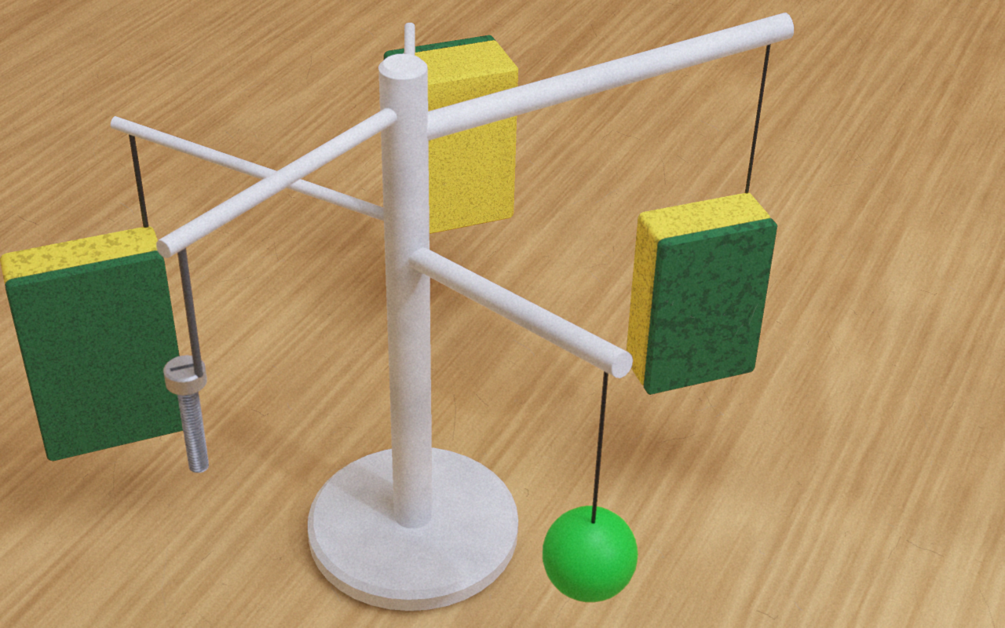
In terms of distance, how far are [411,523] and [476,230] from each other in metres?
0.286

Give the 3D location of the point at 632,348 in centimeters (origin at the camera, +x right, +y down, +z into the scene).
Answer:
(6.3, 1.7, 70.5)

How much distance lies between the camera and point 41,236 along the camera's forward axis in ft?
3.072

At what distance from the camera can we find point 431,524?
0.722 metres

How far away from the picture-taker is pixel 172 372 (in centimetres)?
53.1

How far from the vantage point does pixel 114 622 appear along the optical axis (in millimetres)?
686

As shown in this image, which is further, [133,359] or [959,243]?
[959,243]

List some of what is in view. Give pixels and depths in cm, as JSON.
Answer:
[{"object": "bolt", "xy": [190, 408], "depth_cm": 54.2}]

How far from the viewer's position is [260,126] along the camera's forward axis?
1.052m

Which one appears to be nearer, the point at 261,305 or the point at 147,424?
the point at 147,424

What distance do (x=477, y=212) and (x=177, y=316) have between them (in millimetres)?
202

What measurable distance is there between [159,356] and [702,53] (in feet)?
0.934

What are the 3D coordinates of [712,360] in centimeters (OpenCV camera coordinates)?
(10.2, 2.3, 69.8)

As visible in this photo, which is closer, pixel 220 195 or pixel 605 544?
pixel 605 544

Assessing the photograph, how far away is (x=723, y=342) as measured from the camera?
2.274 feet

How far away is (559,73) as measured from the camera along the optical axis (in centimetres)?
112.6

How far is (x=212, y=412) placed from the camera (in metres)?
0.805

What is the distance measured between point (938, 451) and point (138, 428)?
42.7 cm
